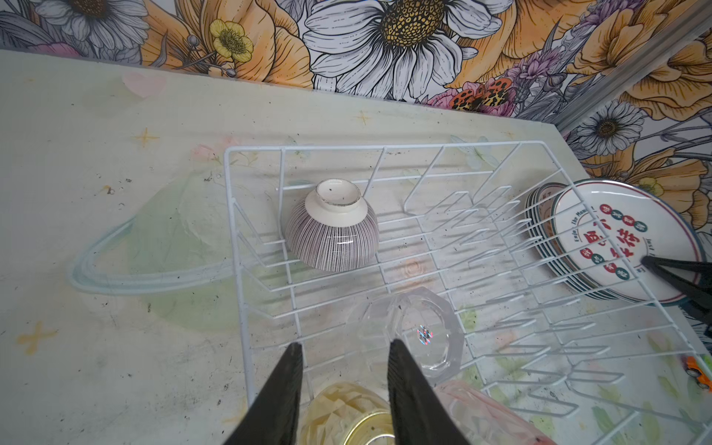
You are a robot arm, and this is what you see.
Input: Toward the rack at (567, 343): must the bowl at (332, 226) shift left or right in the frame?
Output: right
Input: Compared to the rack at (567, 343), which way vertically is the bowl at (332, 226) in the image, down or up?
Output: up
